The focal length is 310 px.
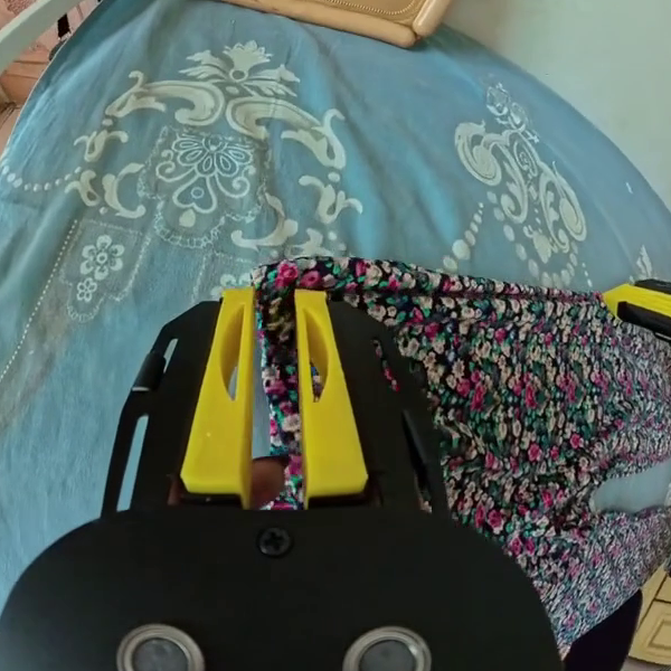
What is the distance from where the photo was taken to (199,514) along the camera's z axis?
5.1 centimetres

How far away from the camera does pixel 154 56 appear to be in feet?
0.76

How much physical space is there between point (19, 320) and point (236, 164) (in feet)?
0.77

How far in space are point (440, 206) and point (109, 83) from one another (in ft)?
1.27

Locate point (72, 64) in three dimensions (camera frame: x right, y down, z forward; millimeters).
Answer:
(-302, -327, 193)

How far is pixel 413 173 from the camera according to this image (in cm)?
29.9

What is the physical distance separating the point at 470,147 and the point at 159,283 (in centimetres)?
38.4

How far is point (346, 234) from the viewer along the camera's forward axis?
26.4 centimetres

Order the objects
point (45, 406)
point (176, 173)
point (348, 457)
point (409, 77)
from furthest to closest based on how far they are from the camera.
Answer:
point (409, 77)
point (176, 173)
point (45, 406)
point (348, 457)

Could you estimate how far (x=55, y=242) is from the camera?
183 mm

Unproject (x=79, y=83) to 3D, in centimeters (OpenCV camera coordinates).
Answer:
(-27.4, -28.3, 19.8)

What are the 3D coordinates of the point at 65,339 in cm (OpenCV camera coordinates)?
(-20.2, 0.8, 18.1)

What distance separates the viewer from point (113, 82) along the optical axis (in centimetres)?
21.2

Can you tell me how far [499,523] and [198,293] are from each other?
34.6 centimetres

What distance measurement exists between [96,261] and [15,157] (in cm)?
17.8

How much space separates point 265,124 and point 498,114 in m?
0.36

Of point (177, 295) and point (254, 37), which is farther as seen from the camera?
point (254, 37)

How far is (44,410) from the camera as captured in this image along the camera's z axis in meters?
0.17

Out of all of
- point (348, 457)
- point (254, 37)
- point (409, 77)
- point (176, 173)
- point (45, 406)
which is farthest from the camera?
point (409, 77)

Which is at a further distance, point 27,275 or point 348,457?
point 27,275

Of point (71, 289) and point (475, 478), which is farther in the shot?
point (475, 478)

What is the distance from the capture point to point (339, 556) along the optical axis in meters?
0.05

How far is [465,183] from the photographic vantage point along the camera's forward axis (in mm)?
320
